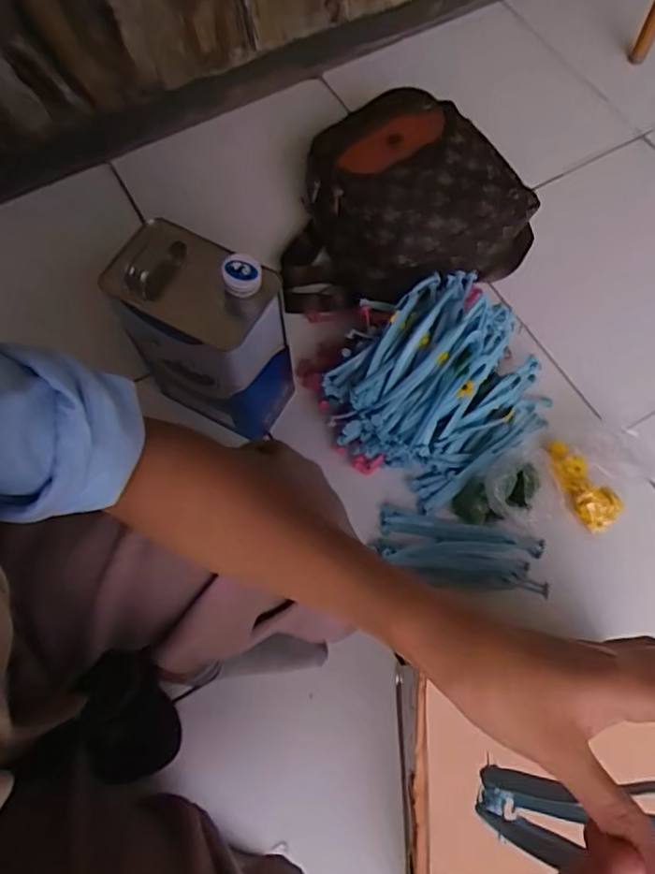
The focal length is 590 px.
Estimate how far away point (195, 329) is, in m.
0.622
